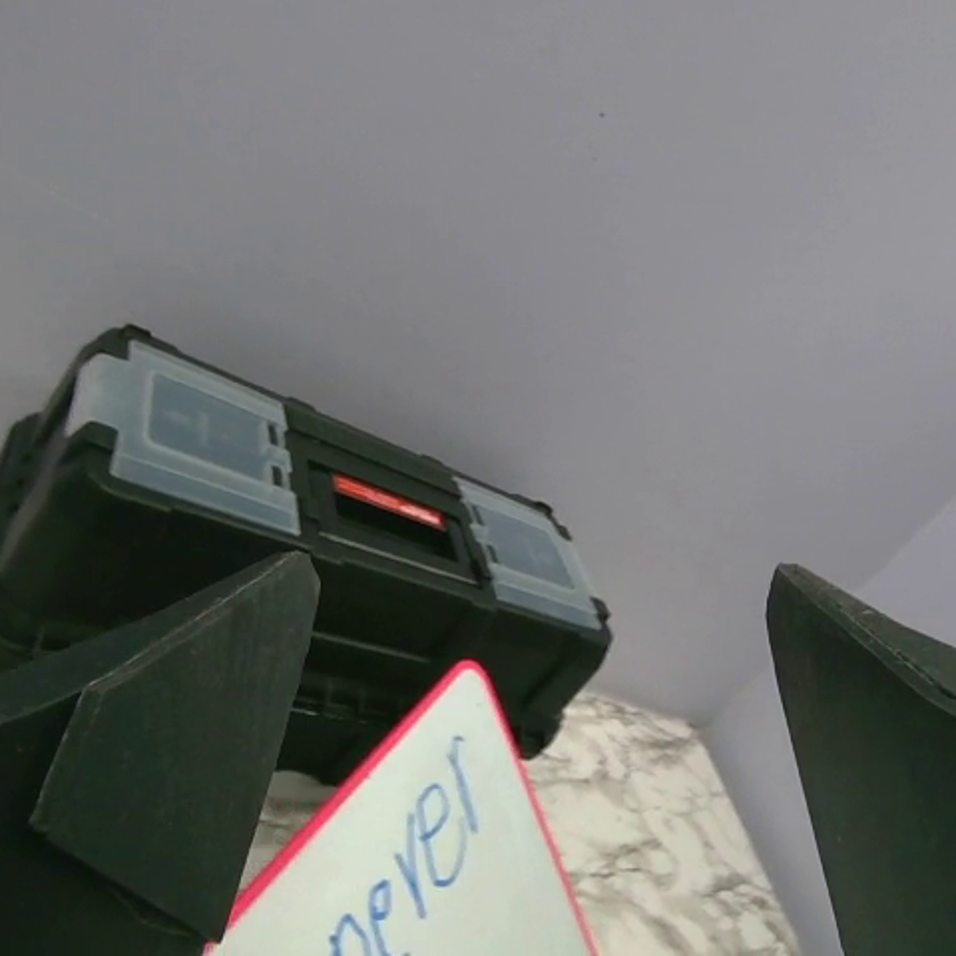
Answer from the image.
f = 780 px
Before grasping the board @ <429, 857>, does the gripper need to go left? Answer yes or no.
Yes.
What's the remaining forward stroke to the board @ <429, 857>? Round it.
Approx. 3 centimeters.
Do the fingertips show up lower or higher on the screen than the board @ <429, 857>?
Higher.
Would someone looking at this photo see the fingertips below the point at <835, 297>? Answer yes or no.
Yes.
